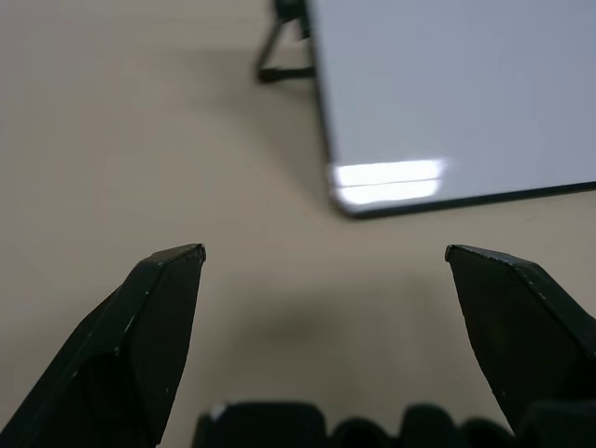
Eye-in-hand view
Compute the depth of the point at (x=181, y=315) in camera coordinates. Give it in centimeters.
8.2 centimeters
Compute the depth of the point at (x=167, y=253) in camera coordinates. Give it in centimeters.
8.6 centimeters
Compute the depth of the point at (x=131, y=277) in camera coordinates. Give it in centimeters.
7.1 centimeters
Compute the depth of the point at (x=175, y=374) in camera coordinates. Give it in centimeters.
7.7 centimeters
